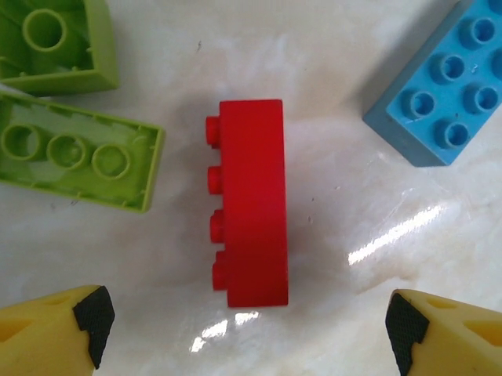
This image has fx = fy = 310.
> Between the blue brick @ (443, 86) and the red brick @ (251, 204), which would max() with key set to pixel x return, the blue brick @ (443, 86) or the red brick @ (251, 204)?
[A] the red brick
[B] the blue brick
B
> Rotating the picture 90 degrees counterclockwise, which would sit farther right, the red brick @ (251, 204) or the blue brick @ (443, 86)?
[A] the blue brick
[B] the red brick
B
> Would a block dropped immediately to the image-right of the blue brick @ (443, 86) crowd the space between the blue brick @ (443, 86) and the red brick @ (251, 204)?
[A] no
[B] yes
A
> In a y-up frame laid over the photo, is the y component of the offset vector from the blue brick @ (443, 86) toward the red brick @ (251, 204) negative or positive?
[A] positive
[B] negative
B
